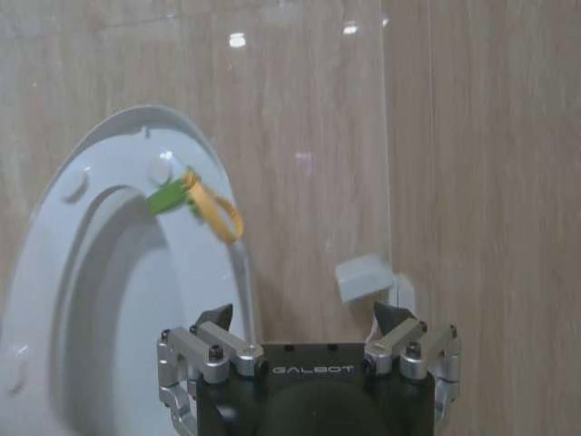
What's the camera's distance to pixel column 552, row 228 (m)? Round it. ~0.27 metres.
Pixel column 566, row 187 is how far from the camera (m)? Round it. ~0.25 metres.
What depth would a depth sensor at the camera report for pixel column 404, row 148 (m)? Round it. ~0.64 metres.
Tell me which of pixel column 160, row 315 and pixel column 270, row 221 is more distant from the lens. Pixel column 270, row 221.
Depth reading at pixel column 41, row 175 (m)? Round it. ~0.79 metres.
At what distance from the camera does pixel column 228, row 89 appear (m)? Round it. ~0.76 metres.
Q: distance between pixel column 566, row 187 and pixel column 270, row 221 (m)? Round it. ~0.63 metres.
